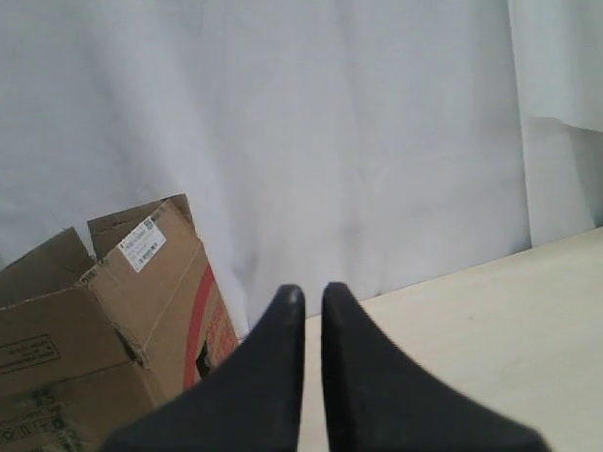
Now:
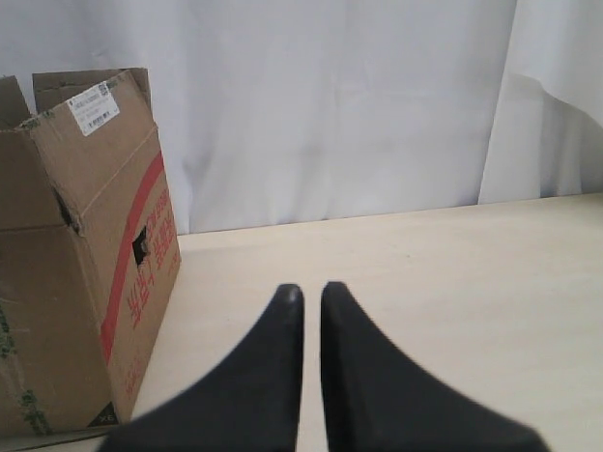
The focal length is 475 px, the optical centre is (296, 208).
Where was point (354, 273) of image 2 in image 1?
[418, 347]
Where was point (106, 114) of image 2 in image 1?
[154, 246]
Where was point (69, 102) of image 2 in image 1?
[120, 246]
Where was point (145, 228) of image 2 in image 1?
[205, 343]
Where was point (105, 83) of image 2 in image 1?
[150, 218]
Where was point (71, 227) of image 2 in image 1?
[135, 362]
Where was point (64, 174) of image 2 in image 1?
[123, 314]
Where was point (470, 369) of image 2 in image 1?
[562, 431]
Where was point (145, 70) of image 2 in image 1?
[184, 195]
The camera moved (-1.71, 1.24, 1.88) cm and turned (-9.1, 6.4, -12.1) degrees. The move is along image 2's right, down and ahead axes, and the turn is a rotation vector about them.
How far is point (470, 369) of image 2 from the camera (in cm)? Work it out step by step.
Same point in image 1: (562, 431)
Lens distortion: small
Without the rotation = (562, 431) rotated by (9.1, -6.4, 12.1) degrees = (444, 376)
Disparity in x = 444 - 470 = -26 px
Pixels from centre = 444 - 296 = 148 px
Depth = (focal length * move right - pixels from centre * move ahead) / disparity = (475 * (-1.71) - 148 * 1.88) / (-26) = (-812.25 - 278.24) / (-26) = -1090.49 / (-26) = 41.9 cm
